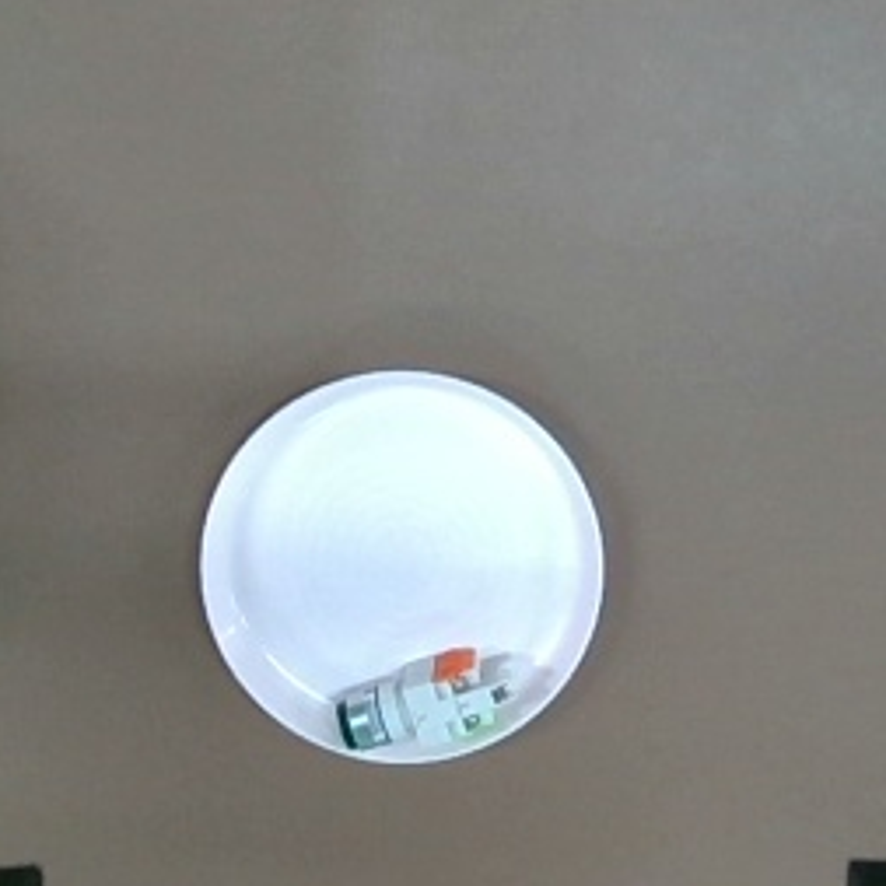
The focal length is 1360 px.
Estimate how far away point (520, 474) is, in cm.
62.4
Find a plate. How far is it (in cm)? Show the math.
Position in the image: (400, 523)
Edges: (201, 567), (600, 567)
Span in pixels = 600 - 201 = 399 px
Physical span ~ 18.3 cm
Distance = focal length * physical span / span in pixels = 1360 * 18.3 / 399 = 62.4 cm
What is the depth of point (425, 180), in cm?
61.7
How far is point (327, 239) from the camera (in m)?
0.620
